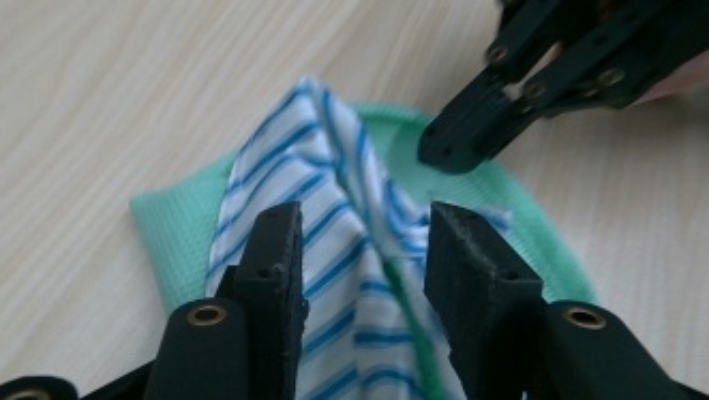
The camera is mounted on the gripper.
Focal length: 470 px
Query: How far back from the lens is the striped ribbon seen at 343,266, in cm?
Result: around 15.1 cm
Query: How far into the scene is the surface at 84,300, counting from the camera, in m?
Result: around 0.168 m
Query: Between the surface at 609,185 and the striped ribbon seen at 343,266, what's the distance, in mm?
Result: around 147 mm
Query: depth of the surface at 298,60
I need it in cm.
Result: around 24.4 cm
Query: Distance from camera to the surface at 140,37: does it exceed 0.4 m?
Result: no
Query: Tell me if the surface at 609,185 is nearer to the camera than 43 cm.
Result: yes
